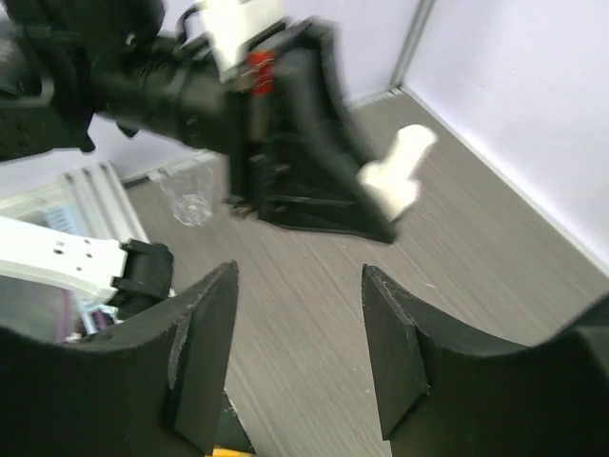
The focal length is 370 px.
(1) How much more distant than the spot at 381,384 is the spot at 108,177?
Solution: Relative to the spot at 381,384, the spot at 108,177 is further back by 0.568m.
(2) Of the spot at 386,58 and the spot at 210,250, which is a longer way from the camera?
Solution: As for the spot at 386,58 and the spot at 210,250, the farther away is the spot at 386,58.
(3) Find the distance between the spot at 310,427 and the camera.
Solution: The estimated depth of the spot at 310,427 from the camera is 0.501m.
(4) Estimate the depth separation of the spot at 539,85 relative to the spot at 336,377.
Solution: Depth-wise, the spot at 539,85 exceeds the spot at 336,377 by 0.166m.
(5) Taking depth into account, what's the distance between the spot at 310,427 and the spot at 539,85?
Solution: Straight-line distance, the spot at 310,427 to the spot at 539,85: 0.728m.
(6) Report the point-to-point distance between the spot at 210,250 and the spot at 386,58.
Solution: distance from the spot at 210,250 to the spot at 386,58 is roughly 0.607m
